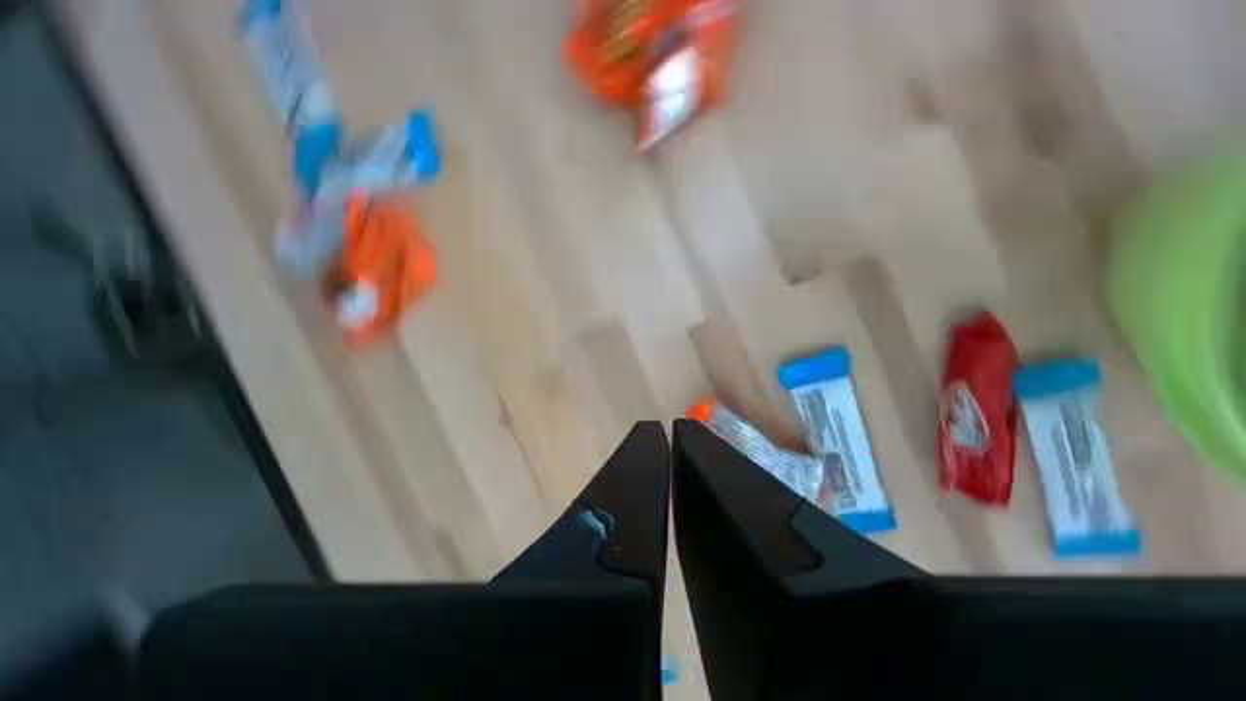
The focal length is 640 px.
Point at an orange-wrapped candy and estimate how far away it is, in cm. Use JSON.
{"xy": [651, 47], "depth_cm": 28.2}
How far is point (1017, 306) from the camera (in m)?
0.281
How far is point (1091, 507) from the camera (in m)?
0.278
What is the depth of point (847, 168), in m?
0.290
